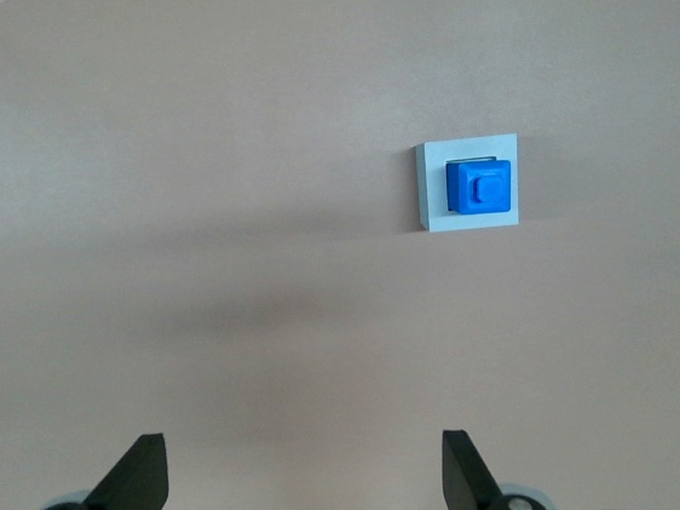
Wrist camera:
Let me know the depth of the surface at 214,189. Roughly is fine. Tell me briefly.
Approximately 56 centimetres.
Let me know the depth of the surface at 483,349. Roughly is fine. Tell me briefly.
Approximately 59 centimetres.
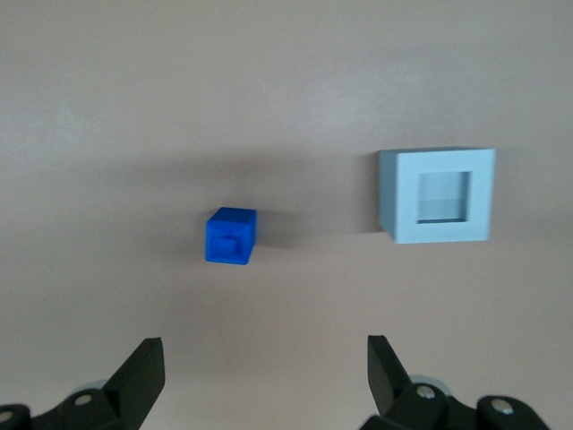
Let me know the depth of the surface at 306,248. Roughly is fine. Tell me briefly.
Approximately 44 centimetres.
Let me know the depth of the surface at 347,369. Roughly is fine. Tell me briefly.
Approximately 47 centimetres.
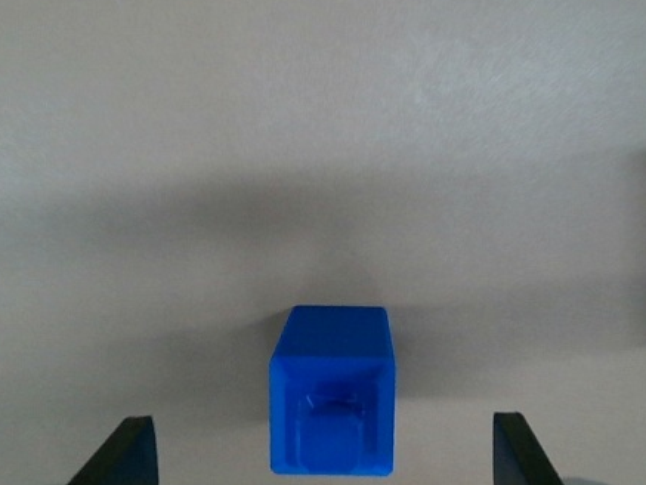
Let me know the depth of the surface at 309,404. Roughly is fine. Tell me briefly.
Approximately 21 centimetres.
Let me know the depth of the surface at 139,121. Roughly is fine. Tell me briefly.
Approximately 27 centimetres.
